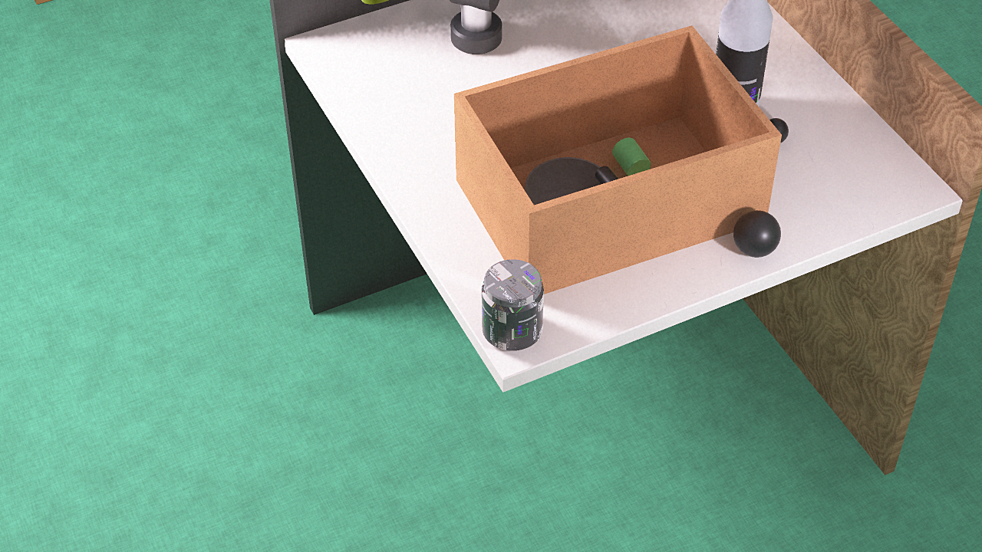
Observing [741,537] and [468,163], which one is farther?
[741,537]

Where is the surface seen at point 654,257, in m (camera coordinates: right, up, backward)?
(0.231, 0.027, -2.288)

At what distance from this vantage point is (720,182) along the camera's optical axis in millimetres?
2231

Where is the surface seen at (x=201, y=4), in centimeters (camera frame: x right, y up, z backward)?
(-67.9, 63.6, -377.6)

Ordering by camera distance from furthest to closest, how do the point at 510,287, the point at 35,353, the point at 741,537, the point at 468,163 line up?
the point at 35,353, the point at 741,537, the point at 468,163, the point at 510,287

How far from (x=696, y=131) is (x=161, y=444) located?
1.149 meters

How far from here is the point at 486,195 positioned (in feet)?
7.454

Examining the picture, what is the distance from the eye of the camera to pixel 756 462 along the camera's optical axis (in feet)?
9.452

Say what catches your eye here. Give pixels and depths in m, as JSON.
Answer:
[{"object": "jar", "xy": [512, 305], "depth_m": 2.104}, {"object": "ball", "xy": [756, 234], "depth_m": 2.242}]

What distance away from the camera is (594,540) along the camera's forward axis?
277.2 centimetres

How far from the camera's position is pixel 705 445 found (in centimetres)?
290.8

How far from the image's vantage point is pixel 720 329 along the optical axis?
3094 mm

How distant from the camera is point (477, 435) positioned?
9.596ft

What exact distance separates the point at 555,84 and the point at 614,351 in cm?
85.4

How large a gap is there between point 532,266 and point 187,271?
1249mm

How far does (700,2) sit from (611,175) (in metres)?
0.522

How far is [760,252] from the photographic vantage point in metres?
2.255

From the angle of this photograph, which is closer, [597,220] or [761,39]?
[597,220]
